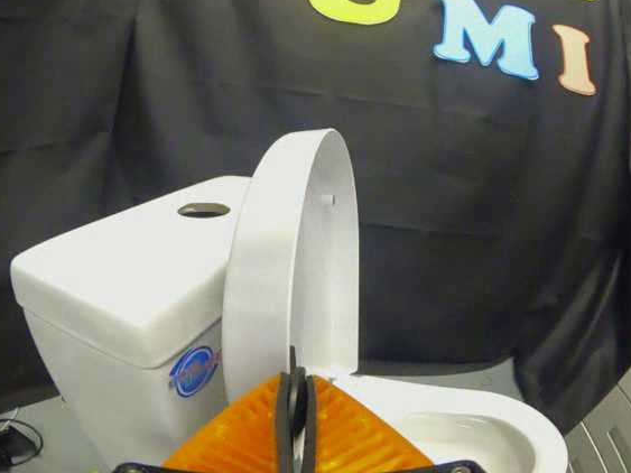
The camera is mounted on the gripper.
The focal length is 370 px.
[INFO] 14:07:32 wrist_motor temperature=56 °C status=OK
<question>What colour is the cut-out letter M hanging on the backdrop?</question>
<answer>The letter M is light blue.</answer>
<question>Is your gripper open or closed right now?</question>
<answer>It looks closed.</answer>
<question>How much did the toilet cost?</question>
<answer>I can't tell the toilet's price from what I see.</answer>
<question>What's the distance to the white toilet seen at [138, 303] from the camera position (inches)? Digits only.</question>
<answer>5.9</answer>
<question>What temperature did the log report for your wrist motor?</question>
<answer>The log reported a wrist motor temperature of 56 °C.</answer>
